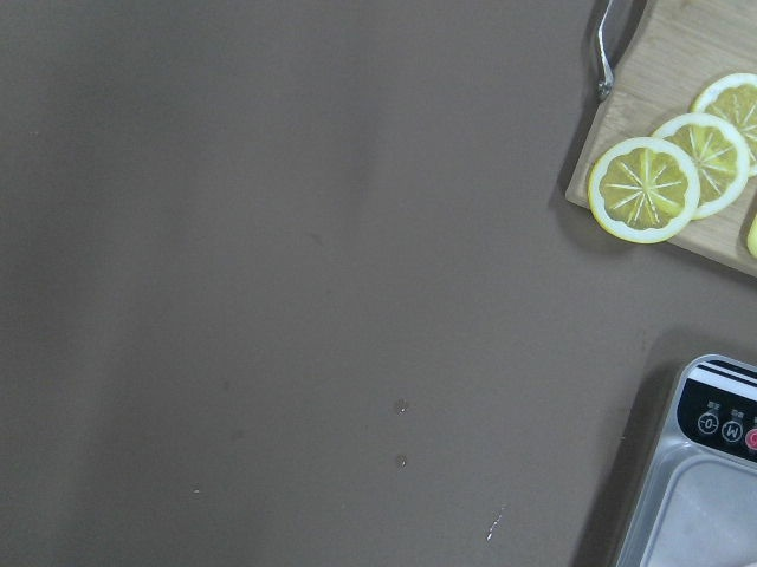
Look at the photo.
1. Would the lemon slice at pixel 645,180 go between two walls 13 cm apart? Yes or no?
Yes
